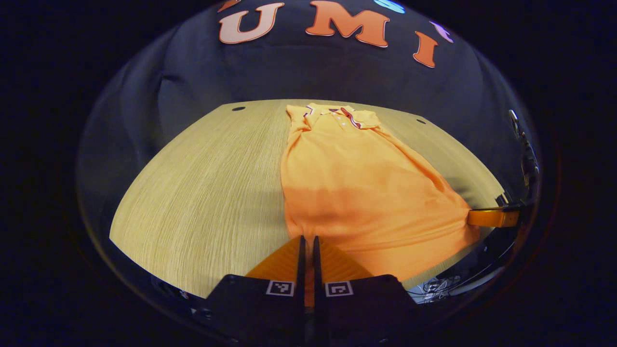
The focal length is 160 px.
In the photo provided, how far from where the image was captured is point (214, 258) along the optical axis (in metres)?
0.12

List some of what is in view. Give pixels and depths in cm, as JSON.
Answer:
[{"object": "wooden table", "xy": [207, 193], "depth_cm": 19.1}]

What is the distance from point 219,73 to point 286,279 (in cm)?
84.2

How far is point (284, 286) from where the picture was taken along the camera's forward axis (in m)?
0.06

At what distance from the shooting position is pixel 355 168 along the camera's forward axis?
0.24 meters

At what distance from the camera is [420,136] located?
1.342 ft

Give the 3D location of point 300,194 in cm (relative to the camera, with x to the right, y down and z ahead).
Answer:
(-1.0, 2.8, 20.1)

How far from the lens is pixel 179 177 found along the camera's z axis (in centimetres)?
20.9

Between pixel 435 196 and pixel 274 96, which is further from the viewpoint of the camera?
pixel 274 96

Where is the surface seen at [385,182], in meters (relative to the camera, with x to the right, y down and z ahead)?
(0.123, 0.011, 0.221)

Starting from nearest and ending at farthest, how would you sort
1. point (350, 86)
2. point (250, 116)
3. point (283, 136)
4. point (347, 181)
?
point (347, 181) < point (283, 136) < point (250, 116) < point (350, 86)

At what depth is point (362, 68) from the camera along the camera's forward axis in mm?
510

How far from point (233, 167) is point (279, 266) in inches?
7.90

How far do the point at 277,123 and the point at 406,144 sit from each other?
35.2 centimetres

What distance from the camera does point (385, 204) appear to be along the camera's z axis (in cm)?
18.5

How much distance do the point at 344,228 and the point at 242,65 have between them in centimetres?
78.3

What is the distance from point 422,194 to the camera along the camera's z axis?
7.89 inches

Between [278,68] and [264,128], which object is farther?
[278,68]
